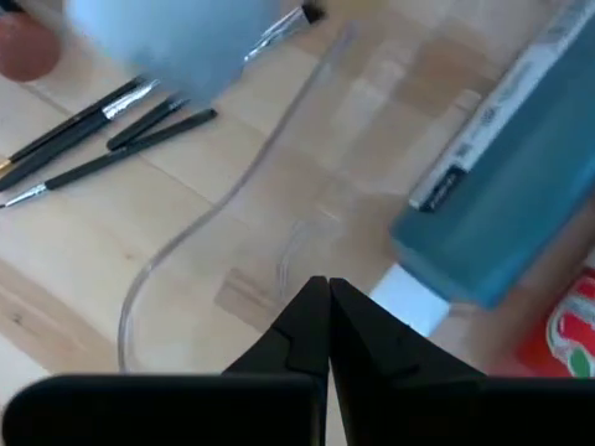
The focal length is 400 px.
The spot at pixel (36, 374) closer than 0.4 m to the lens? Yes
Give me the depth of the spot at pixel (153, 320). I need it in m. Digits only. 0.214
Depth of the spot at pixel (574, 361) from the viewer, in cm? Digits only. 13.6
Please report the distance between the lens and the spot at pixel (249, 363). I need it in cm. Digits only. 6.2
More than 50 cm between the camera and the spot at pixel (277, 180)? No
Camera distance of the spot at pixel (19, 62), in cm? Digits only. 20.4
